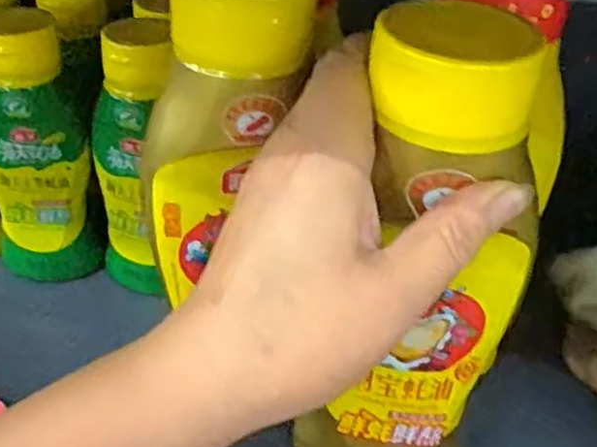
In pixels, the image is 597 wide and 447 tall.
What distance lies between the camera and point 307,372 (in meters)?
0.20

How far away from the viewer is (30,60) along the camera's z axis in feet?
1.16

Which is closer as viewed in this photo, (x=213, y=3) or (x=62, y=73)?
(x=213, y=3)

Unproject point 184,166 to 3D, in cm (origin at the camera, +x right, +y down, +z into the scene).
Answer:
(-4.3, -2.2, 27.1)

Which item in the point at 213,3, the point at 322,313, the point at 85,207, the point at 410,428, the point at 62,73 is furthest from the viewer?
the point at 85,207

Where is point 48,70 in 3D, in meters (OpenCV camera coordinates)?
(-0.129, -0.079, 0.362)

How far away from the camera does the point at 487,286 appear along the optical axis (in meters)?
0.26

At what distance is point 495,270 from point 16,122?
0.25 meters

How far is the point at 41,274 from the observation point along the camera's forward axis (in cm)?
42.5

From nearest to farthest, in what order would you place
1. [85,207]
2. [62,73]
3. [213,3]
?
1. [213,3]
2. [62,73]
3. [85,207]

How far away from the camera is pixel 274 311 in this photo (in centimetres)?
20.2

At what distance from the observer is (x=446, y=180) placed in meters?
0.22

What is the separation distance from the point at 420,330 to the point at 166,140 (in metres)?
0.12

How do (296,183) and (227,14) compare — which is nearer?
(296,183)

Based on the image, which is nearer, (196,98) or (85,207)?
(196,98)

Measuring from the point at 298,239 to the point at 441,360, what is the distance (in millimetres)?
103

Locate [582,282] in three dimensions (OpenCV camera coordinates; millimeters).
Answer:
(165, 34, 428)

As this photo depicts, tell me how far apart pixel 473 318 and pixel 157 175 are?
0.423 ft

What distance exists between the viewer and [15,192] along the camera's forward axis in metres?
0.40

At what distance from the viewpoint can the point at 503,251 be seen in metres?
0.25

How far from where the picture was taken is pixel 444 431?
0.30 m

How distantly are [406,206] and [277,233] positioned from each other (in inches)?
1.83

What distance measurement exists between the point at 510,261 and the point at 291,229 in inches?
3.53
